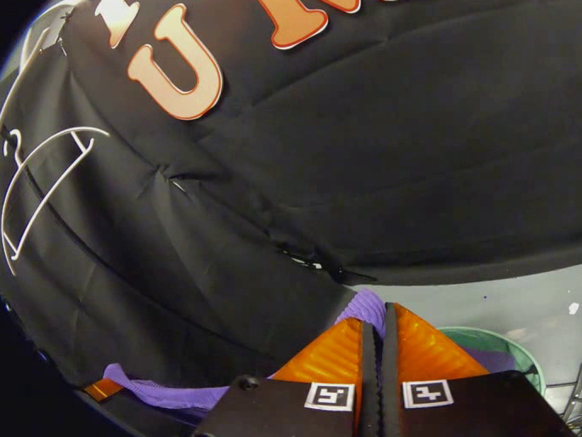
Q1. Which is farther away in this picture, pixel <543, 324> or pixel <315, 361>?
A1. pixel <543, 324>

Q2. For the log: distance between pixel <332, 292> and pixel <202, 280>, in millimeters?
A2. 596

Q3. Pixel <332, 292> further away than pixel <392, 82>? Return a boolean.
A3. true

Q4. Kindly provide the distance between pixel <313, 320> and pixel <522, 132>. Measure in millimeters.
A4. 1150

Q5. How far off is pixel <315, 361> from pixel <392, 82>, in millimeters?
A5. 502

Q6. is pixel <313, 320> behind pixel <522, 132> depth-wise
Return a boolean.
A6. true

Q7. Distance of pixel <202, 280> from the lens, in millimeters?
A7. 950

